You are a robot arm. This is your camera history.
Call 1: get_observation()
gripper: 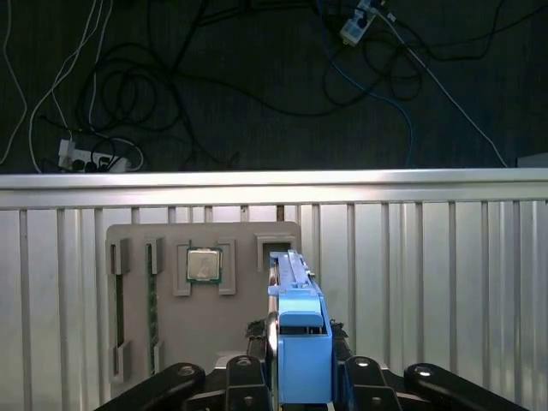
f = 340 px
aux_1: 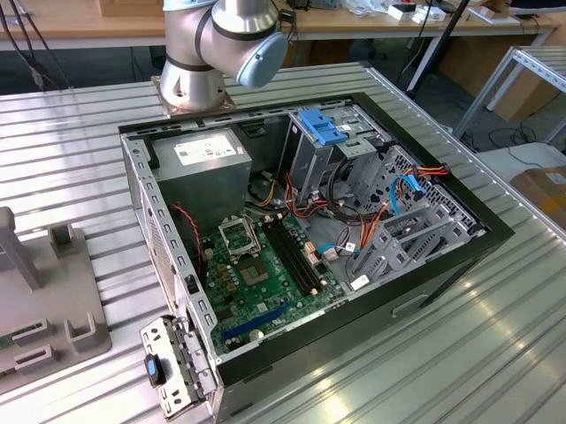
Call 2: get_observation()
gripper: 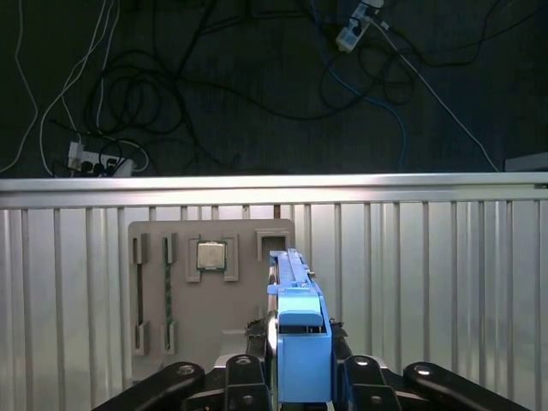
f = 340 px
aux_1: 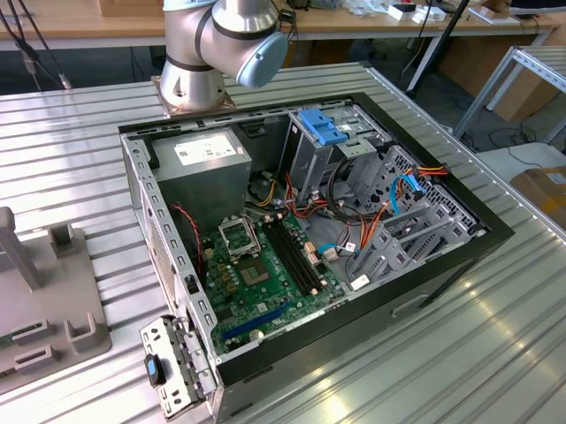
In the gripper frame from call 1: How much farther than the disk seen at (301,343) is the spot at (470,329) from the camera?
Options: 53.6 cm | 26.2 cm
26.2 cm
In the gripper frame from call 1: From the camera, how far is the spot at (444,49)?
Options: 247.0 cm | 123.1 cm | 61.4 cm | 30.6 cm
123.1 cm
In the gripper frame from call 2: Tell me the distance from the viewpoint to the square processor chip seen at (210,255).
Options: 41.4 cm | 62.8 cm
41.4 cm
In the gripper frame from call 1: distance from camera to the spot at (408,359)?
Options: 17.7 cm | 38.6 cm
38.6 cm
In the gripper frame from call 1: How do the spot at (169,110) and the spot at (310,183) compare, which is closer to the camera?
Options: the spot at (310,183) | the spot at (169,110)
the spot at (310,183)
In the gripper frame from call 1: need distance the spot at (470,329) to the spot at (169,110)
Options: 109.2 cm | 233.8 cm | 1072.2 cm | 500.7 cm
109.2 cm
